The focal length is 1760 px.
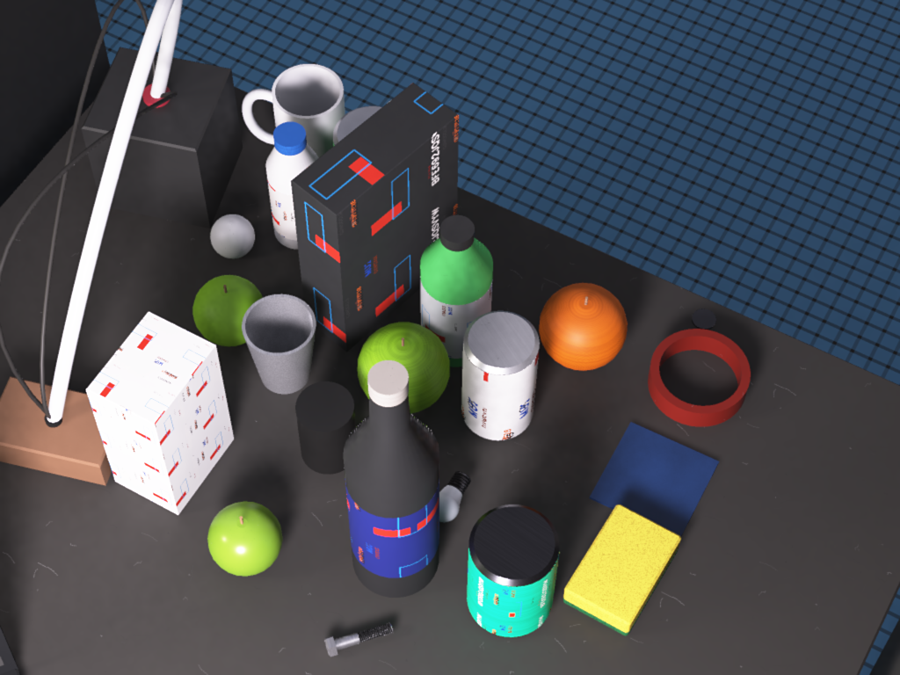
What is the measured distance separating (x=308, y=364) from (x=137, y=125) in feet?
0.92

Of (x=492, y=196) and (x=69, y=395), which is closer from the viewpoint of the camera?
(x=69, y=395)

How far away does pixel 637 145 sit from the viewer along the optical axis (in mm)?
2951

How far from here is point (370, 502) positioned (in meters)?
1.38

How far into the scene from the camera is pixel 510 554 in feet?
4.68

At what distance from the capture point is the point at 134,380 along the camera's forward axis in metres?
1.46

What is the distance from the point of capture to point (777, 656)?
149.8cm

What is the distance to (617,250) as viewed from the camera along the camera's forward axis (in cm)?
283.2

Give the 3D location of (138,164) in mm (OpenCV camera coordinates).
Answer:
(-296, -164, 1676)

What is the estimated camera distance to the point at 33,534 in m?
1.55

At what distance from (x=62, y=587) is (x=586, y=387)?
0.51 m

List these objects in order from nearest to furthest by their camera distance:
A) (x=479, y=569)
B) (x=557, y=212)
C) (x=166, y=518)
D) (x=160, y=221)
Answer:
(x=479, y=569)
(x=166, y=518)
(x=160, y=221)
(x=557, y=212)

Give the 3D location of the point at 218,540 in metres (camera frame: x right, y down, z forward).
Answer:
(-0.197, 0.172, 1.497)

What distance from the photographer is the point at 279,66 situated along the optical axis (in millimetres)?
3041

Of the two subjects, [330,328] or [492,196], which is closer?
[330,328]

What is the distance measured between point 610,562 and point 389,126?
0.42 metres

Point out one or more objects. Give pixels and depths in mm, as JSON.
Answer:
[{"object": "tile", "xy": [655, 478], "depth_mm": 1587}, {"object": "can", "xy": [499, 374], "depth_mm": 1511}]

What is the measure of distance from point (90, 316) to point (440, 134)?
0.40 metres
